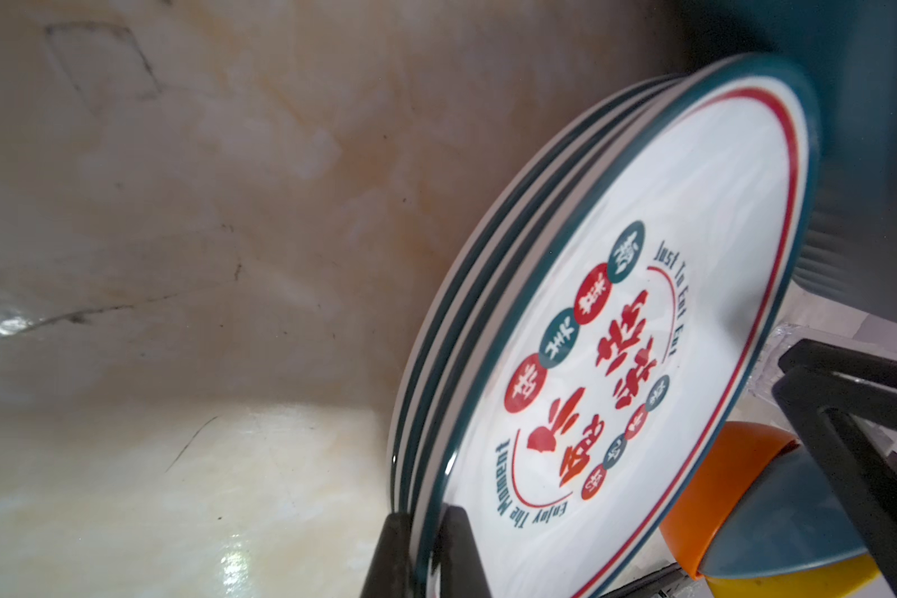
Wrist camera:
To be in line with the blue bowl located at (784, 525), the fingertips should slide 7.9 inches right.
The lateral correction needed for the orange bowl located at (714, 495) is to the right.
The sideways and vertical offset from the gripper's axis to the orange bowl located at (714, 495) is 7.3 inches right and 4.1 inches down.
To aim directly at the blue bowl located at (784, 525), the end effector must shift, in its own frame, down.
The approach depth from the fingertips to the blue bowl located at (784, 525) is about 2.8 inches.
